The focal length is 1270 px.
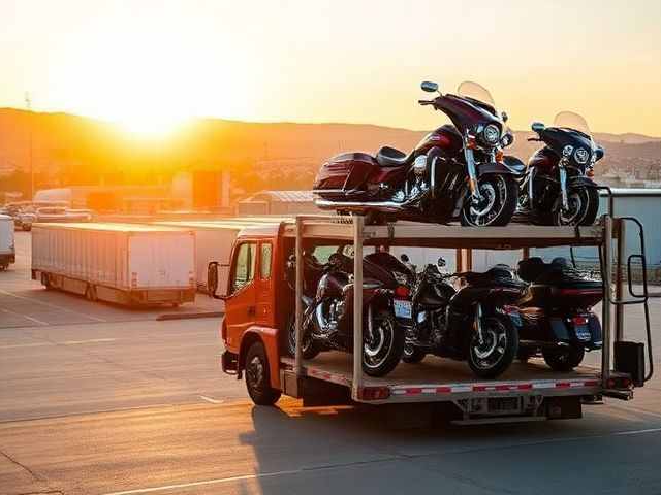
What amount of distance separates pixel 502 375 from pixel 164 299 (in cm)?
2244

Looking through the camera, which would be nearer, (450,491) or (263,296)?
(450,491)

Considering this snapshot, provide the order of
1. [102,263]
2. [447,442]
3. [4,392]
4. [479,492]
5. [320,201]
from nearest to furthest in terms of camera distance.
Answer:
[479,492], [447,442], [320,201], [4,392], [102,263]

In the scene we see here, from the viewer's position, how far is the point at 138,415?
1620 cm

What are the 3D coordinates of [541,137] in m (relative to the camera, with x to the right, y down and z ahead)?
(2.54, -1.32, 15.22)

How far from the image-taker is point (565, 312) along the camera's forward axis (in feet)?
48.6

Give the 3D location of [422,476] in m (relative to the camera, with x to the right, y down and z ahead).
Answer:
(0.86, 2.14, 11.83)

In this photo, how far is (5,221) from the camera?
181ft

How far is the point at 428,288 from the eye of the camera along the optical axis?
14.4 m

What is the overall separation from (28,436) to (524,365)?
5902 millimetres

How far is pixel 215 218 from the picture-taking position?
7371cm

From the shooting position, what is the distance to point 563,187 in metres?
14.8

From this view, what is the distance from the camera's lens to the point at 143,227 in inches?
1559

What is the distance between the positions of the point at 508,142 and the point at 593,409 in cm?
381

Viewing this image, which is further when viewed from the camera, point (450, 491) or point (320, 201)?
point (320, 201)

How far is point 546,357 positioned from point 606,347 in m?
1.24

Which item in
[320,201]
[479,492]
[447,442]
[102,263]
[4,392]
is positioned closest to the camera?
[479,492]

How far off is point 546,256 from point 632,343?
35.5 metres

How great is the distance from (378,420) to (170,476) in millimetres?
3730

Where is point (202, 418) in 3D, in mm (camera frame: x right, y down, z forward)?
(-1583, 2122, 15771)

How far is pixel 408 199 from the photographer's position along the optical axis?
14857 millimetres

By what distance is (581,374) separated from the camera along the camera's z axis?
46.6ft

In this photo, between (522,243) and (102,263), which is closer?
(522,243)
